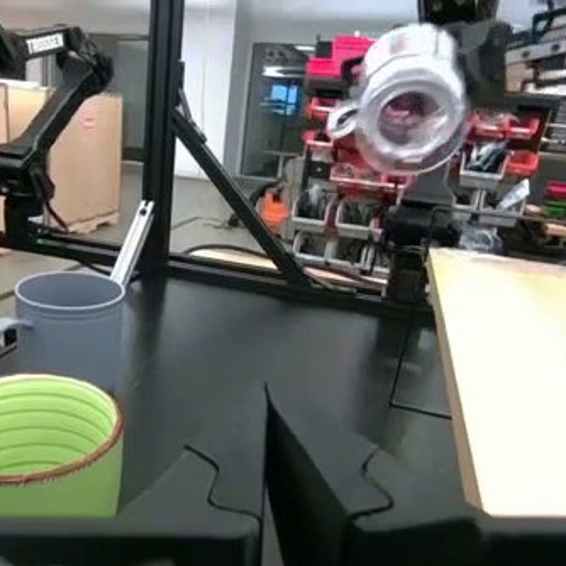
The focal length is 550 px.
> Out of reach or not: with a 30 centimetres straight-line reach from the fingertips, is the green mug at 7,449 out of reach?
No.
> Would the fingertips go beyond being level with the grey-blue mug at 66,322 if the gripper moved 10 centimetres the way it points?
No.
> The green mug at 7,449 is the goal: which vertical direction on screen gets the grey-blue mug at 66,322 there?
down
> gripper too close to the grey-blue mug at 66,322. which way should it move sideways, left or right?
right
